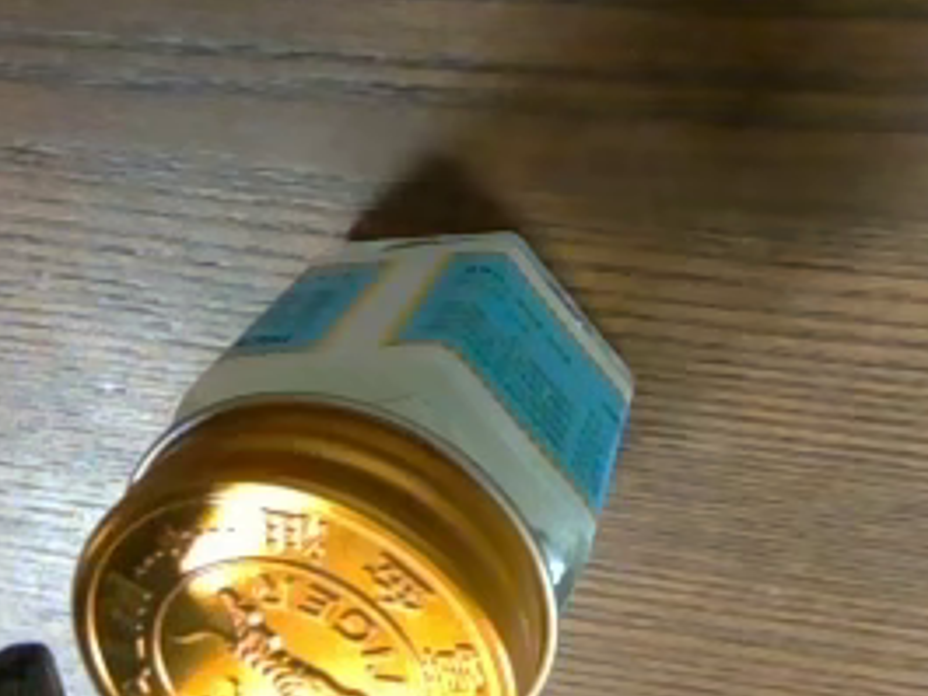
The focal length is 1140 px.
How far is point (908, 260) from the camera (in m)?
0.126
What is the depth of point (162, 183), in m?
0.136
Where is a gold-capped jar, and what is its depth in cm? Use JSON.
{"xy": [337, 547], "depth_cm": 8.8}
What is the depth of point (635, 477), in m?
0.143
